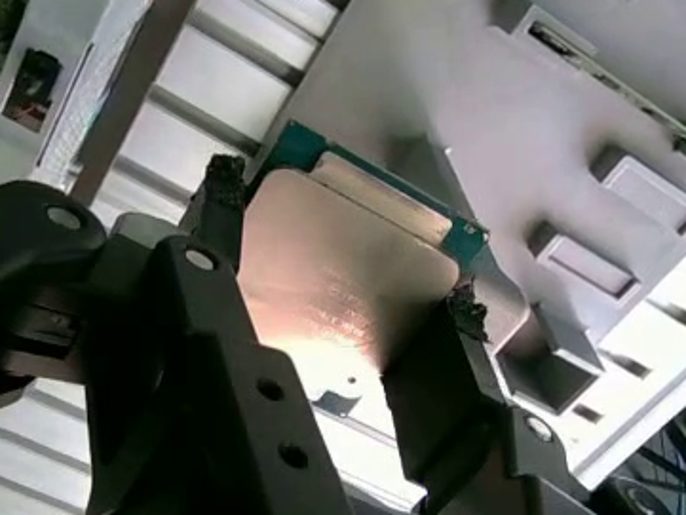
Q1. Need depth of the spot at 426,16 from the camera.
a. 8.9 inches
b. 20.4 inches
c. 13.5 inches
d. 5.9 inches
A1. c

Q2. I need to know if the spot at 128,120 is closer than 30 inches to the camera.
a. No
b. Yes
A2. b

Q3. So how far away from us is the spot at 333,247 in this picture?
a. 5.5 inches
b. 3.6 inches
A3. a

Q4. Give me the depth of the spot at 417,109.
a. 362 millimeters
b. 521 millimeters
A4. a

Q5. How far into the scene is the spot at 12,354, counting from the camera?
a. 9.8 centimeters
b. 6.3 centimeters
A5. a

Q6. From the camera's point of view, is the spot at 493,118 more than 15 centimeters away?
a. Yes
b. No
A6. a

